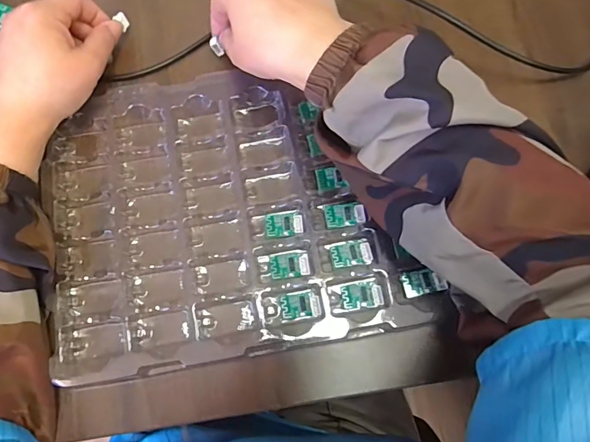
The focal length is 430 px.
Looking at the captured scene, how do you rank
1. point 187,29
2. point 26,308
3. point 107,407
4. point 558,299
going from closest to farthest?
point 558,299 → point 26,308 → point 107,407 → point 187,29

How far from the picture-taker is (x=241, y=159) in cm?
32.6

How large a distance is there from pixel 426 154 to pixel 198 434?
31.3 cm

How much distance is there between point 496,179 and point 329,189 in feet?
0.416

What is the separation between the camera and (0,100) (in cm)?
27.7

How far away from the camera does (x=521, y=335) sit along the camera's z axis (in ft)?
0.730

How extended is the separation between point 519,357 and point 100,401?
0.839 feet

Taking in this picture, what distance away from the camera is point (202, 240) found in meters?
0.310

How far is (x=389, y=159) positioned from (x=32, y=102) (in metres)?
0.234

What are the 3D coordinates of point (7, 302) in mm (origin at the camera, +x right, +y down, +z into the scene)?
(-173, 49, 248)

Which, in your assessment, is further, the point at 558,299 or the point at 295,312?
the point at 295,312

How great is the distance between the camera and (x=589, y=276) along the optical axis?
0.715ft

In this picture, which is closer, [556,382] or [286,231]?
[556,382]

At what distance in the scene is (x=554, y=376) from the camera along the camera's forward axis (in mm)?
191

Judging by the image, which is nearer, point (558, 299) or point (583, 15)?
point (558, 299)

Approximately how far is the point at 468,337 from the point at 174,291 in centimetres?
19.5

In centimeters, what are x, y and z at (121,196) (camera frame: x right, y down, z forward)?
(-12.9, -1.8, 31.1)

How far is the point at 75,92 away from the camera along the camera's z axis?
292mm

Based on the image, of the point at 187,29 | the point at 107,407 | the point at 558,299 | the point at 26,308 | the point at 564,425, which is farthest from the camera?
the point at 187,29

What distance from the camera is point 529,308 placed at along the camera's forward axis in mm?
231

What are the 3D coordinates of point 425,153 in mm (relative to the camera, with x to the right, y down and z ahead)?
(68, -36, 231)

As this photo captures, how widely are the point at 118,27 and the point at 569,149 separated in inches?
14.34

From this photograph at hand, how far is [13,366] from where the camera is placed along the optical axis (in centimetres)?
25.1
